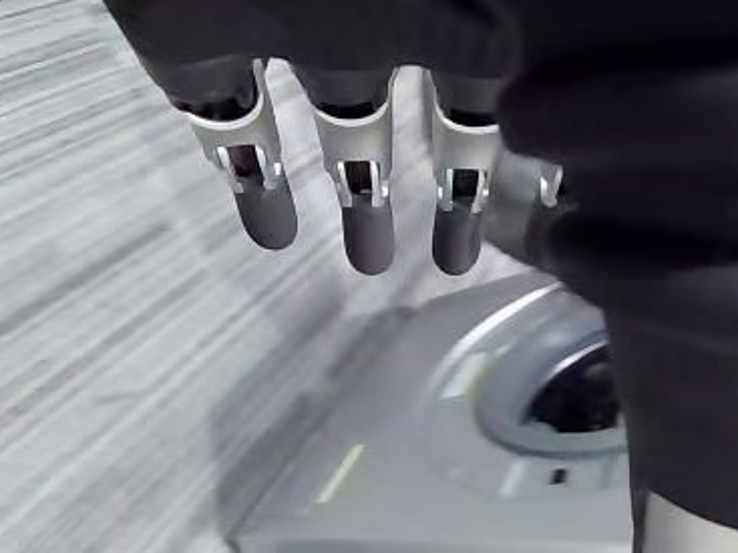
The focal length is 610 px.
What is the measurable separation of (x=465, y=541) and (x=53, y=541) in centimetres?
38.9

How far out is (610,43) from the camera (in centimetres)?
6.5

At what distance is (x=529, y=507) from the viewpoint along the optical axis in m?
0.505

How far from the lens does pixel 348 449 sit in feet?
2.551

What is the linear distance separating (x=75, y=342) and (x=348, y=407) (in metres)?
0.348

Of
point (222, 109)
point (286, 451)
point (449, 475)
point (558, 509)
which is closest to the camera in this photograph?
point (222, 109)

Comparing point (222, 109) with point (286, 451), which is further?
point (286, 451)

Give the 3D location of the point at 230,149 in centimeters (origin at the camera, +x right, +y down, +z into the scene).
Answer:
(-3.2, -3.0, 16.1)

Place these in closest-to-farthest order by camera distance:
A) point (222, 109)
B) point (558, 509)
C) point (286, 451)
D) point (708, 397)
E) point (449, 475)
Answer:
point (708, 397), point (222, 109), point (558, 509), point (449, 475), point (286, 451)

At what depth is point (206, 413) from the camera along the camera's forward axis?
29.41 inches

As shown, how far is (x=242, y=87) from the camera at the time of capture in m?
0.130

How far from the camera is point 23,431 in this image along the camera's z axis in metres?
0.625

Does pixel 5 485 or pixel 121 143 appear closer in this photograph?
pixel 5 485

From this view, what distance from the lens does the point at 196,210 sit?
81.4cm

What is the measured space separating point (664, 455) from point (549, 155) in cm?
5.0

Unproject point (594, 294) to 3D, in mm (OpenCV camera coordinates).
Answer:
(30, 2, 78)

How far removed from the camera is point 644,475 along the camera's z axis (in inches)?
3.73

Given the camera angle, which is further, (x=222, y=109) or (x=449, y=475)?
(x=449, y=475)

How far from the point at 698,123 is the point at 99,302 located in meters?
0.721

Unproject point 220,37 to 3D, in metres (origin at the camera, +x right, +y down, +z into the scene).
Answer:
(-0.019, -0.031, 0.091)

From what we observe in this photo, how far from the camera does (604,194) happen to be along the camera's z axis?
7.4cm

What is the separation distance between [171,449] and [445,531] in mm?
334

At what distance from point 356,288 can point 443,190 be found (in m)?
0.768
